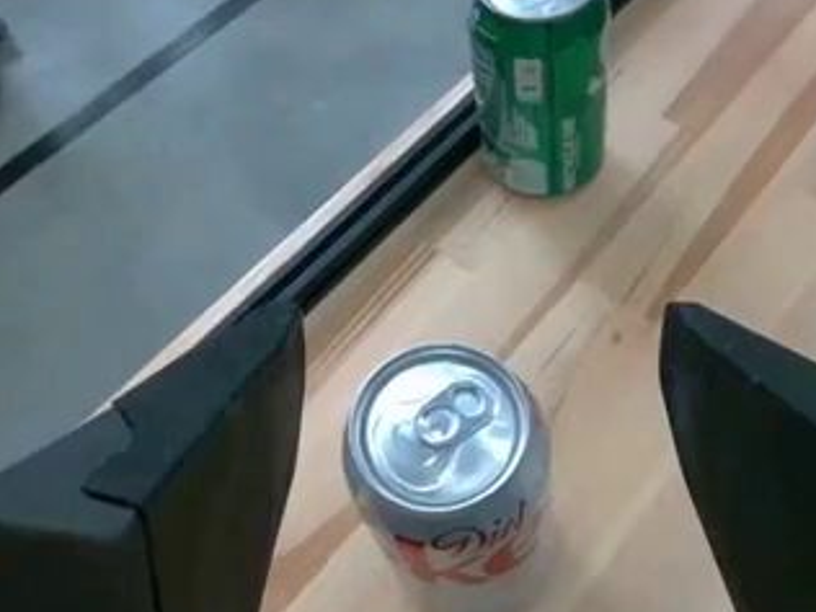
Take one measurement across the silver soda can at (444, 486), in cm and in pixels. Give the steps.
True size ≈ 5.9 cm
Opposite edges: (349, 492), (547, 481)
Size in pixels = √((547 - 349)² + (492 - 481)²) = 198 px
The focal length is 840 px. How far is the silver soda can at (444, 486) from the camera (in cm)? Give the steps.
Depth = focal length · true size / size in pixels = 840 · 5.9 / 198 = 25.0 cm
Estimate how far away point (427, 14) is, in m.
1.934
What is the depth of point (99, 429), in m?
0.070
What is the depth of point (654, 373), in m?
0.378
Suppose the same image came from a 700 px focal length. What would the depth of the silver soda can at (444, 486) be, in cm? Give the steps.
Depth = focal length · true size / size in pixels = 700 · 5.9 / 198 = 20.9 cm
